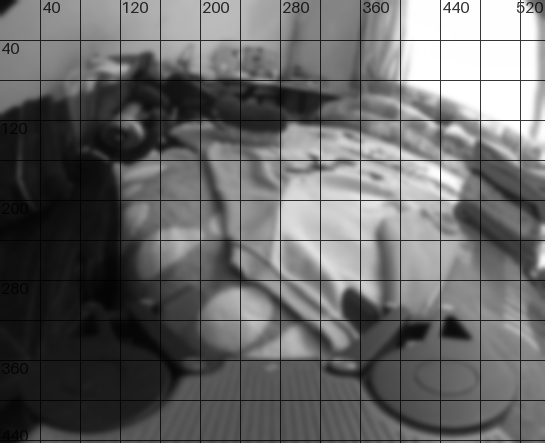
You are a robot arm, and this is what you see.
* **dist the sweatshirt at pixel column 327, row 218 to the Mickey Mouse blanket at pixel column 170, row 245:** 20 centimeters
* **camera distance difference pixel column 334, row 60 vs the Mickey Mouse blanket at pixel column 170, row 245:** 153 centimeters
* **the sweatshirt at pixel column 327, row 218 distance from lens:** 33 centimeters
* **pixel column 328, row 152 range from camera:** 73 centimeters
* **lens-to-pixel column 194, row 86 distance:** 30 centimeters
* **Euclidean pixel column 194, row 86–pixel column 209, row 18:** 183 centimeters
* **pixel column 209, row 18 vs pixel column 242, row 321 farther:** pixel column 209, row 18
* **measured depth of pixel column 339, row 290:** 22 centimeters
